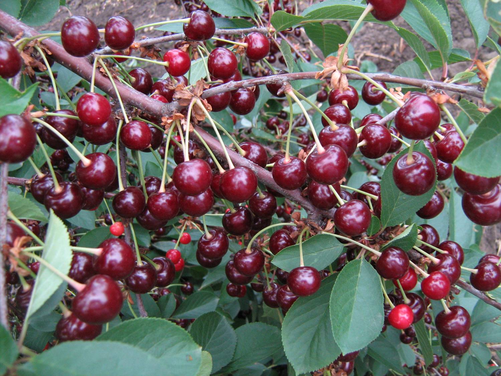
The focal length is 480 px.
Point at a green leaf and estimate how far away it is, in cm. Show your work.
Location: (56, 259)
Edge pixels: (29, 317), (62, 221)
Size in pixels = √((62 − 29)² + (317 − 221)²) = 102 px
Physical size ≈ 3.8 cm
Depth = focal length × physical size / size in pixels = 480 × 3.8 / 102 = 17.9 cm
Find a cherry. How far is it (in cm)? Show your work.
Location: (98, 300)
Edge pixels: (79, 319), (116, 282)
Size in pixels = √((116 − 79)² + (319 − 282)²) = 52 px
Physical size ≈ 1.9 cm
Depth = focal length × physical size / size in pixels = 480 × 1.9 / 52 = 17.5 cm
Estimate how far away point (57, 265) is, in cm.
18.0
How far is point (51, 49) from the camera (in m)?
0.261
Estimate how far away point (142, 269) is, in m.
0.257
